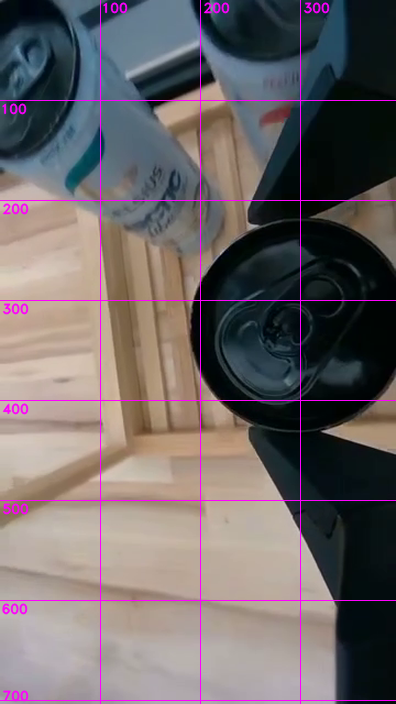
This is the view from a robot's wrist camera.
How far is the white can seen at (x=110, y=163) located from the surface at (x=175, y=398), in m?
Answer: 0.178
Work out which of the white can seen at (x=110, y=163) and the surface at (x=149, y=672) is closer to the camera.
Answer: white can seen at (x=110, y=163)
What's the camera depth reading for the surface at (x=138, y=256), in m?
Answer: 0.289
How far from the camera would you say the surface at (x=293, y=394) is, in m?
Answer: 0.093
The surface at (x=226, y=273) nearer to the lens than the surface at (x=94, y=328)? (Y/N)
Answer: Y.
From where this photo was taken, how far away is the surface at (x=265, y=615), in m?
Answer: 0.263
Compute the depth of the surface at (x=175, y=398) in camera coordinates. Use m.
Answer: 0.281
